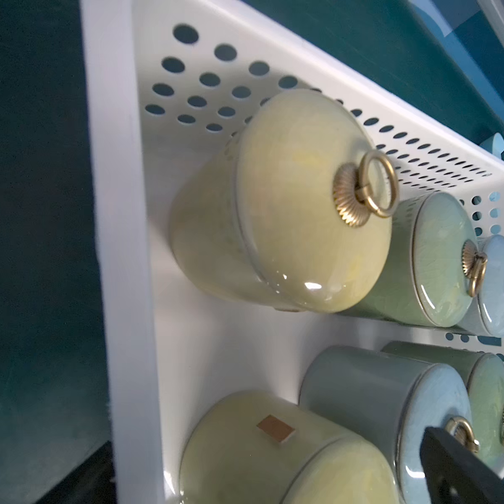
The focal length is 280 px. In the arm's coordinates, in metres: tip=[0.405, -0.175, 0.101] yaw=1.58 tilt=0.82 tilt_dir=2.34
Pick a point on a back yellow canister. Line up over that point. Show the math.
Back yellow canister: at (282, 209)
Where the gripper would land: (199, 377)
Error right in the picture ≈ -0.001 m
Error up in the picture ≈ 0.071 m
Picture right, in the arm's axes = (cos(yaw), sin(yaw)) = (cos(1.58), sin(1.58)) = (-0.009, 1.000)
Picture up, in the arm's axes = (-sin(yaw), cos(yaw)) = (-1.000, -0.009)
Move = error right * picture right + error up * picture up = -0.001 * (-0.009, 1.000) + 0.071 * (-1.000, -0.009) = (-0.071, -0.002) m
New position = tip + move = (0.405, -0.175) + (-0.071, -0.002) = (0.334, -0.177) m
Distance to move = sqrt((-0.071)^2 + (-0.002)^2) = 0.071 m
Lined up before the move (within 0.02 m)? 0.071 >= 0.02, so no
